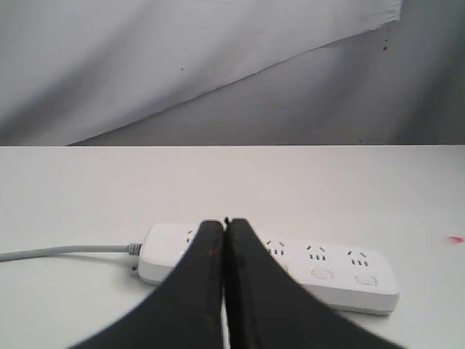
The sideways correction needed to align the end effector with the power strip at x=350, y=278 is twelve centimetres right.
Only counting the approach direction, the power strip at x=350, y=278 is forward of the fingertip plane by twenty-three centimetres.
